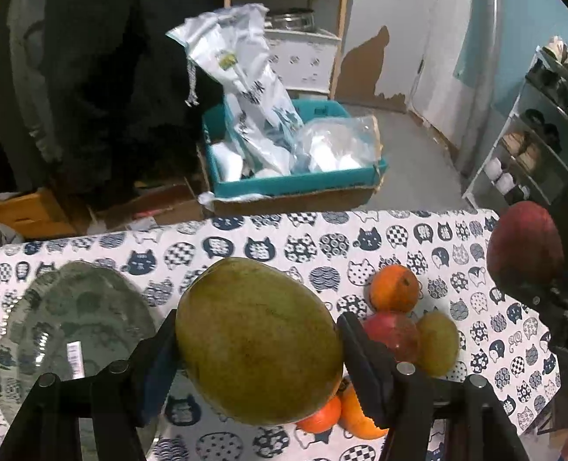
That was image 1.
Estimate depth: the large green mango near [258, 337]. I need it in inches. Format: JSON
{"value_in": 3.0}
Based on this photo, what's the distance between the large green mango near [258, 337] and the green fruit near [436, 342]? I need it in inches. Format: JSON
{"value_in": 10.0}
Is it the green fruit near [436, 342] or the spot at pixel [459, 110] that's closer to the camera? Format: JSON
{"value": "green fruit near [436, 342]"}
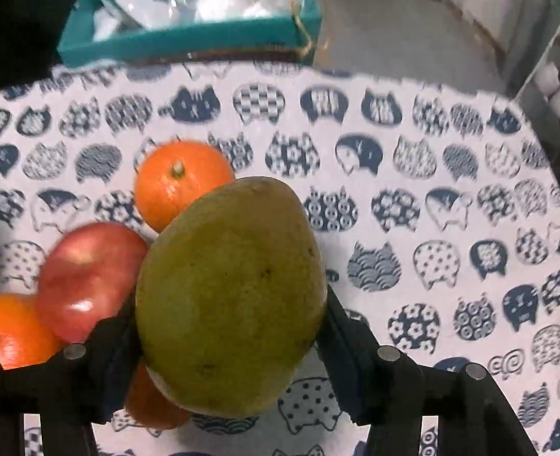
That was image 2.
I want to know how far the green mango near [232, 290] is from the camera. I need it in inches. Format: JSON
{"value_in": 3.0}
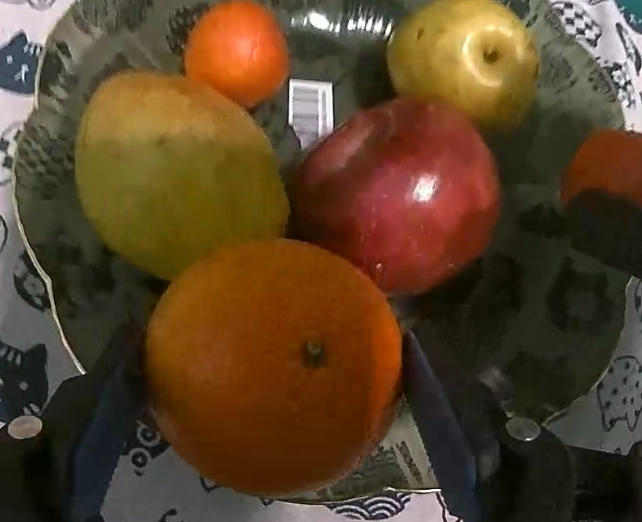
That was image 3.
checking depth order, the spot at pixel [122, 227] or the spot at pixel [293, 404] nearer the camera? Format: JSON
{"value": "spot at pixel [293, 404]"}
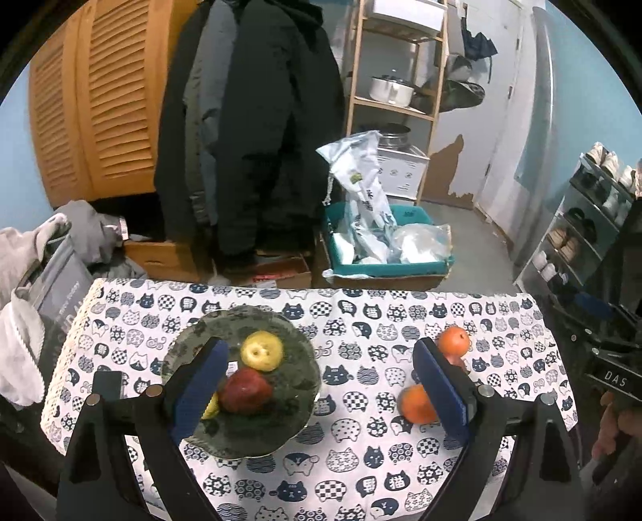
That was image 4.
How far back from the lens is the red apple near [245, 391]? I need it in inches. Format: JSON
{"value_in": 11.1}
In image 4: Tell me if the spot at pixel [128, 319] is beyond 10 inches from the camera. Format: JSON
{"value": true}
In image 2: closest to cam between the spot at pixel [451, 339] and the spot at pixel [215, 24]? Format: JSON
{"value": "spot at pixel [451, 339]"}
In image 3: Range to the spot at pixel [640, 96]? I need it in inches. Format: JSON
{"value_in": 9.9}
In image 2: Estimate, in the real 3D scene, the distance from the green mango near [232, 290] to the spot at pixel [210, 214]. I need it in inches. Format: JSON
{"value_in": 0.9}
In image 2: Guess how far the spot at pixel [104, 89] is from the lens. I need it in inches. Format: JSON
{"value_in": 8.8}
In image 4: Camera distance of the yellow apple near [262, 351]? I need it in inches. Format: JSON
{"value_in": 12.5}
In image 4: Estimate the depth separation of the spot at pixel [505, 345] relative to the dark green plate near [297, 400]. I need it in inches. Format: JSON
{"value_in": 3.6}
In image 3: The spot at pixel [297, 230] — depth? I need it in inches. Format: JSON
{"value_in": 6.1}
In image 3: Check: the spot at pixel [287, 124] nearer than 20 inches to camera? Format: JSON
{"value": true}
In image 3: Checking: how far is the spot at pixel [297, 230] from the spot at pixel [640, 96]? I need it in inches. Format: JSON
{"value_in": 10.1}
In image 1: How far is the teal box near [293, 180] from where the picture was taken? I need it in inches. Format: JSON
{"value_in": 18.3}
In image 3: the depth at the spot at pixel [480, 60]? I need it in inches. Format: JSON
{"value_in": 5.9}
